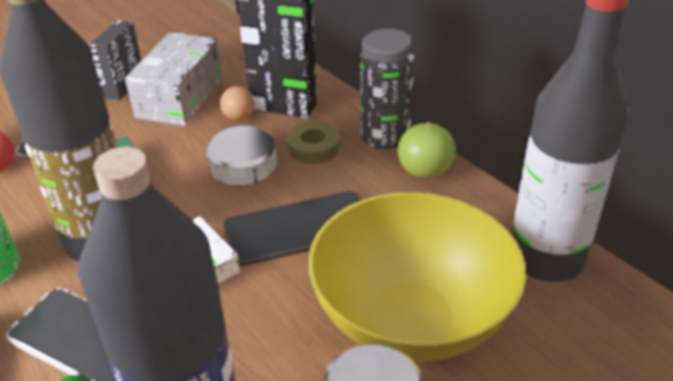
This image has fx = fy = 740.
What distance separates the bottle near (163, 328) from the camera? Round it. 46 cm
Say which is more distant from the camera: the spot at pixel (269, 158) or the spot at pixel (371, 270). the spot at pixel (269, 158)
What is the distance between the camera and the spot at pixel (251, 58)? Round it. 97 cm
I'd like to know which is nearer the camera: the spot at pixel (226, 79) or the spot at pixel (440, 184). the spot at pixel (440, 184)
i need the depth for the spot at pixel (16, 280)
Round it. 78 cm
